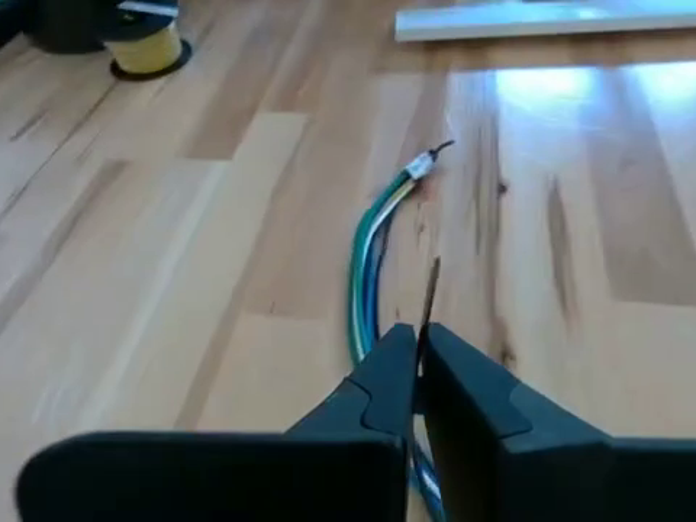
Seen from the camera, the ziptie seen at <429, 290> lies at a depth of 229 mm.
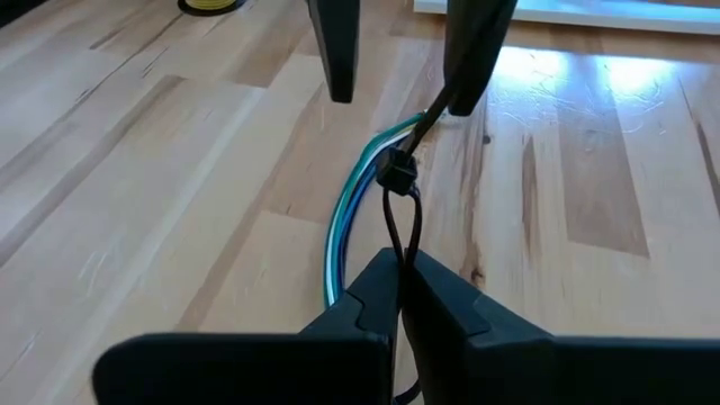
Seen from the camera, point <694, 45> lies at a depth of 322 mm.
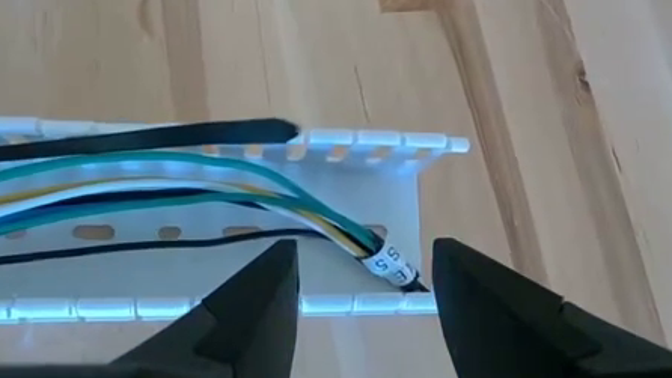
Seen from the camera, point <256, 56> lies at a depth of 188 mm.
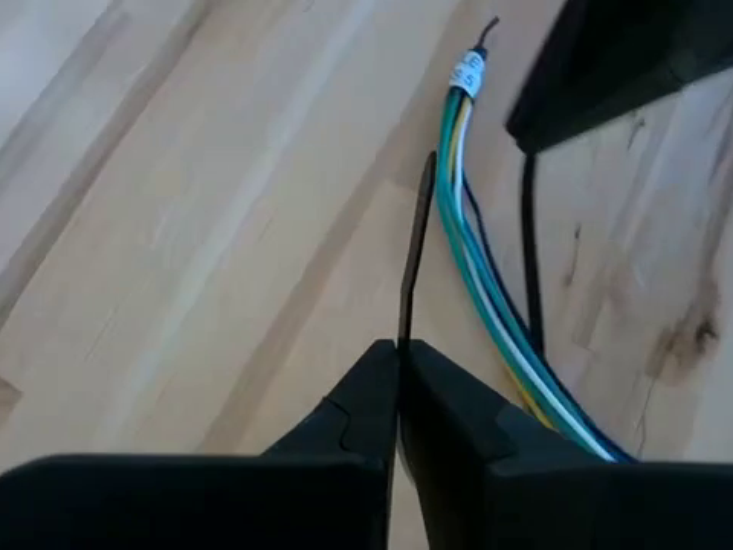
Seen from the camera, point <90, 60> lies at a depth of 243 mm.
